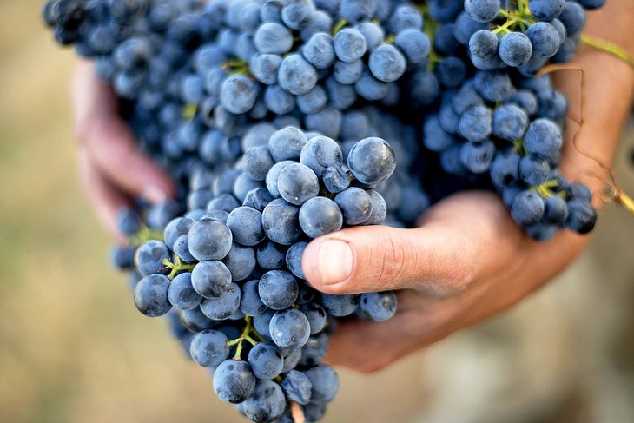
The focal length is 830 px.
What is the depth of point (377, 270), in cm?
25.5
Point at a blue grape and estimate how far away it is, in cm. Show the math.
Pixel: (372, 161)
Edge pixels: (347, 164), (395, 156)
Apparent span = sqrt((395 - 347)**2 + (164 - 156)**2) = 49 px
Actual span ~ 1.5 cm
Distance = focal length * actual span / apparent span = 830 * 1.5 / 49 = 25.4 cm
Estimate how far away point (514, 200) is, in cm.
30.6
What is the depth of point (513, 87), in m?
0.30
